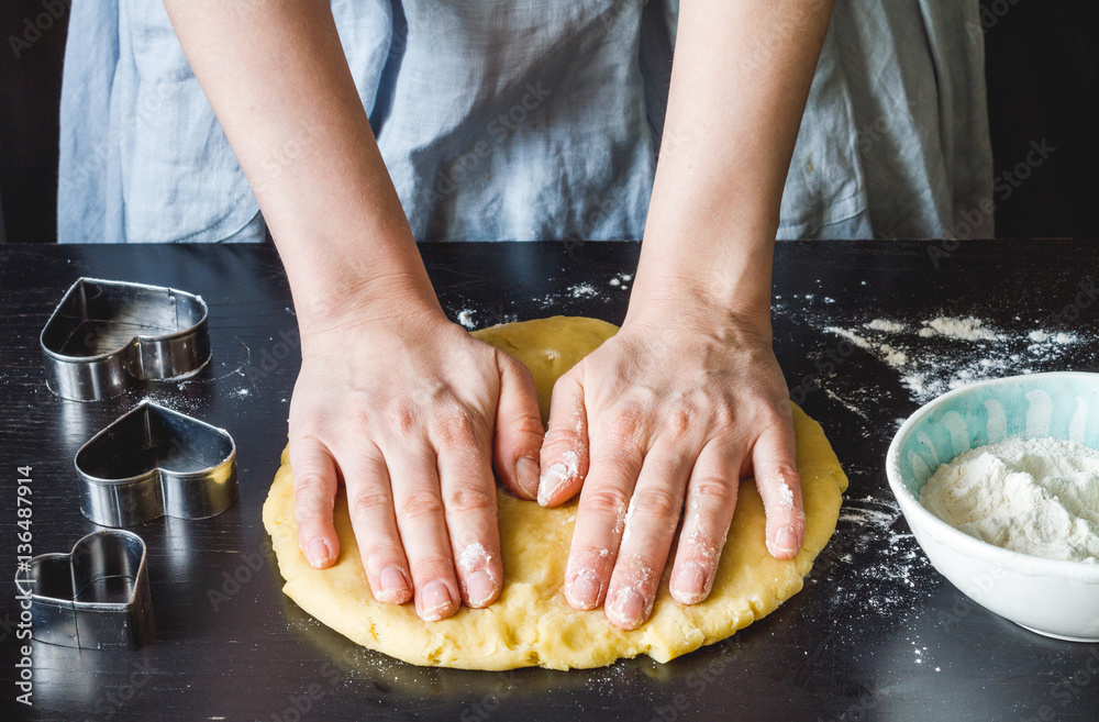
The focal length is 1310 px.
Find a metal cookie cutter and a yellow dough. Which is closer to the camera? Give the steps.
Metal cookie cutter: at (121, 337), depth ~ 82.7 cm
Yellow dough: at (545, 558), depth ~ 63.2 cm
Comparison: 63.2 < 82.7
Answer: yellow dough
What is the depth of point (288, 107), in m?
0.719
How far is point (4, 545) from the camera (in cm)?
65.5
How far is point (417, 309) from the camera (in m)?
0.718
